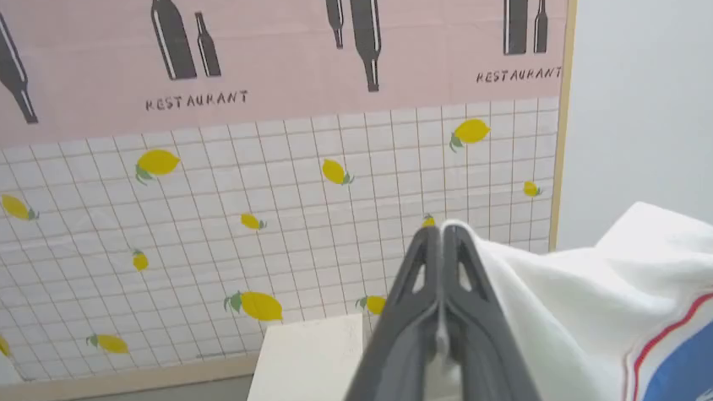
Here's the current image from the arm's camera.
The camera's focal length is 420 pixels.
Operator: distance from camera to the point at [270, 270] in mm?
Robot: 928
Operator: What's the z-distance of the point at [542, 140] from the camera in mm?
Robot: 817
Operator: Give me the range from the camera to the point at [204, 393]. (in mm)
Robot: 1024
